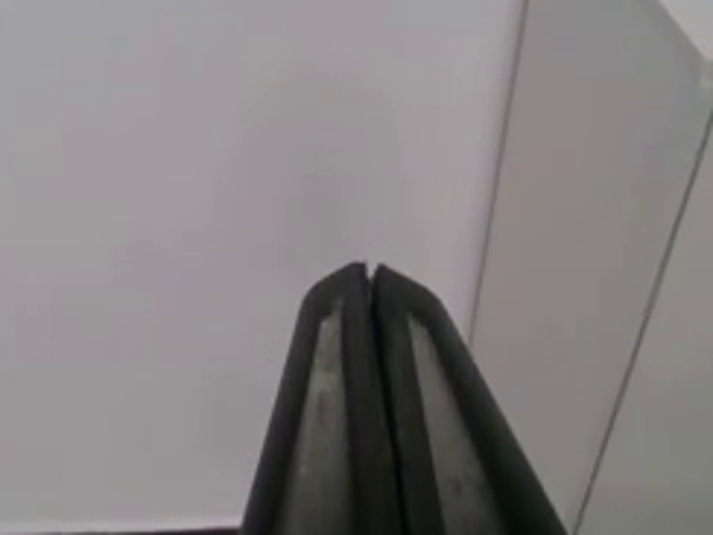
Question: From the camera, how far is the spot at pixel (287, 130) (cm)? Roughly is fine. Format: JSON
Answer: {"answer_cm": 73}

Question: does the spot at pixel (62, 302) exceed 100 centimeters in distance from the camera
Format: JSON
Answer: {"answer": false}

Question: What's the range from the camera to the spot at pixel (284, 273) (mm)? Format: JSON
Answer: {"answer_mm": 811}

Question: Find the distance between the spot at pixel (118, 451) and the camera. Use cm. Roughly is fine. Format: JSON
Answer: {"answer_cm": 94}

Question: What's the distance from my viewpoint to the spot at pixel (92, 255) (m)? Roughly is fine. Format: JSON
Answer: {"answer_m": 0.78}

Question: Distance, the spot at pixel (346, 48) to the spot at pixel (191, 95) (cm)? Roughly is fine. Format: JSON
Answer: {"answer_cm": 12}

